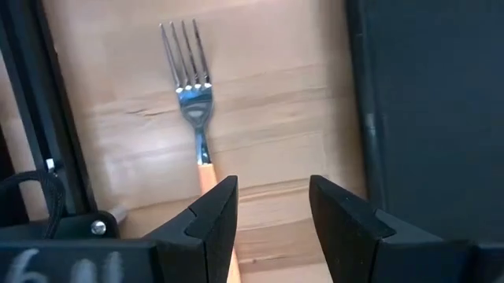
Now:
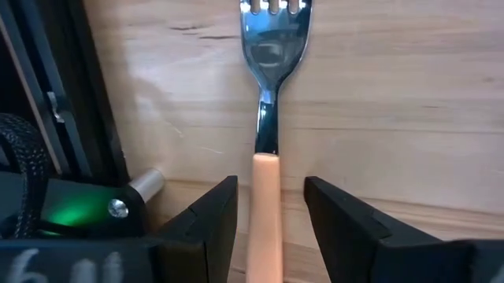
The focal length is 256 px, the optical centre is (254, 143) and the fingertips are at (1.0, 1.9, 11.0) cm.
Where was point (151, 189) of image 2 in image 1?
[119, 216]
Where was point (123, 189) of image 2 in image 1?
[102, 212]
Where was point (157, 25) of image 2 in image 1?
[119, 112]
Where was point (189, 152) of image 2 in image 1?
[144, 185]
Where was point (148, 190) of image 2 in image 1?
[117, 217]
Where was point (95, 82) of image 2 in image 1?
[77, 150]
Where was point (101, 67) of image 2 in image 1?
[79, 142]
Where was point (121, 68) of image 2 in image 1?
[94, 140]
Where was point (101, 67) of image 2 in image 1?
[80, 142]
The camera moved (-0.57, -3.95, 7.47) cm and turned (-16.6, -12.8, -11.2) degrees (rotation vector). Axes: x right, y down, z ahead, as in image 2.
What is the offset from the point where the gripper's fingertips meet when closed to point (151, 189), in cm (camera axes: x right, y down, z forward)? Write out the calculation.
Match in image 1: (119, 216)
Lens distortion: small
Without the rotation = (119, 216) rotated by (16.6, 12.8, 11.2) degrees = (184, 118)
Shift in y = 118 − 189 = -71 px
Pixels from centre = 118 − 143 = -25 px
Depth = (focal length × move down − pixels from centre × move ahead) ÷ shift = (256 × (-3.95) − (-25) × 7.47) ÷ (-71) = (-1011.2 − (-186.75)) ÷ (-71) = -824.45 ÷ (-71) = 11.6 cm
Right of the camera = (x − centre x) × depth ÷ focal length = (151 − 254) × 11.6 ÷ 256 = -4.7 cm
Down from the camera = (y − centre y) × depth ÷ focal length = (189 − 143) × 11.6 ÷ 256 = 2.1 cm
From the fingertips = (right, down, depth) − fingertips = (-4.7, 2.1, 11.6) − (1.0, 1.9, 11.0) = (-5.7, 0.2, 0.6) cm
Is that point where the fingertips would close? no
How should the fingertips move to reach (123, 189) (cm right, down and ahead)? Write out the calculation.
Match in image 1: (102, 212)
Lens distortion: small
Without the rotation = (102, 212) rotated by (16.6, 12.8, 11.2) degrees = (171, 112)
Shift in y = 112 − 189 = -77 px
Pixels from centre = 112 − 143 = -31 px
Depth = (focal length × move down − pixels from centre × move ahead) ÷ shift = (256 × (-3.95) − (-31) × 7.47) ÷ (-77) = (-1011.2 − (-231.57)) ÷ (-77) = -779.63 ÷ (-77) = 10.1 cm
Right of the camera = (x − centre x) × depth ÷ focal length = (123 − 254) × 10.1 ÷ 256 = -5.2 cm
Down from the camera = (y − centre y) × depth ÷ focal length = (189 − 143) × 10.1 ÷ 256 = 1.8 cm
From the fingertips = (right, down, depth) − fingertips = (-5.2, 1.8, 10.1) − (1.0, 1.9, 11.0) = (-6.2, -0.1, -0.9) cm
Is that point where the fingertips would close? no
